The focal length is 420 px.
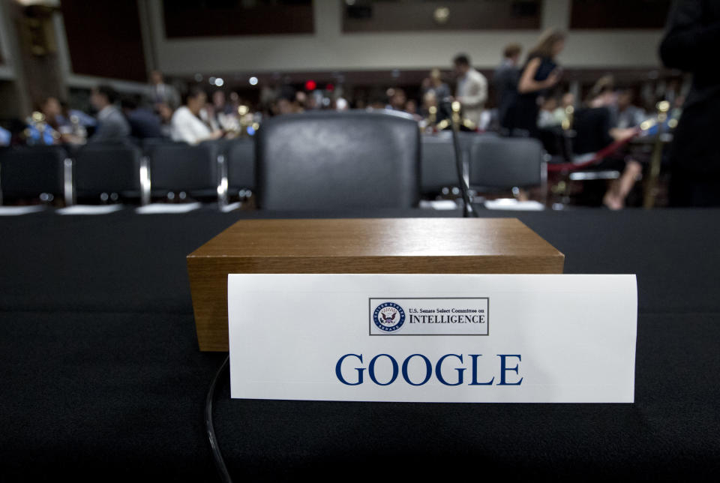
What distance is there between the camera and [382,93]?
5242mm

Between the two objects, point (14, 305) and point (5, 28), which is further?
point (5, 28)

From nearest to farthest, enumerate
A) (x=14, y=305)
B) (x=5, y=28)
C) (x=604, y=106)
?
(x=14, y=305) → (x=604, y=106) → (x=5, y=28)

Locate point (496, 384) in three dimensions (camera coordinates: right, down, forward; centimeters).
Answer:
(10, 10, 30)

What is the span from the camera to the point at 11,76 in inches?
240

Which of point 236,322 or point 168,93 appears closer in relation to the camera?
point 236,322

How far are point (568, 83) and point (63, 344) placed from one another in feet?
39.2

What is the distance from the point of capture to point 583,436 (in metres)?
0.26

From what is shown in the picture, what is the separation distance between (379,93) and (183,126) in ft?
8.18

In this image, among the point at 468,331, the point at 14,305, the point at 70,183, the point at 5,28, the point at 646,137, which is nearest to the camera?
the point at 468,331

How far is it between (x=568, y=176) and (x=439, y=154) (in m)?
1.62

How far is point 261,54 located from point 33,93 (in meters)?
4.14

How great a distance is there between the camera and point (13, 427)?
270mm

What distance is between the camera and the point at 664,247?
64 cm

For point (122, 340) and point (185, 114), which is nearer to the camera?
point (122, 340)

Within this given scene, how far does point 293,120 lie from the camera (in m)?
1.02

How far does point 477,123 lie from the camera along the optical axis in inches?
161

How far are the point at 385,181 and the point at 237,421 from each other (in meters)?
0.81

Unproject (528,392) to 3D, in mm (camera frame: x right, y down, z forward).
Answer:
(119, 107, 295)

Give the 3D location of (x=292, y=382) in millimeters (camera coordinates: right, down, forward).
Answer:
(-49, 102, 303)

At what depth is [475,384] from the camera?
0.30 metres

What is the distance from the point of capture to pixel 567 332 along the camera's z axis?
29 cm

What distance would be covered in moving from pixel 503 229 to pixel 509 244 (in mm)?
65
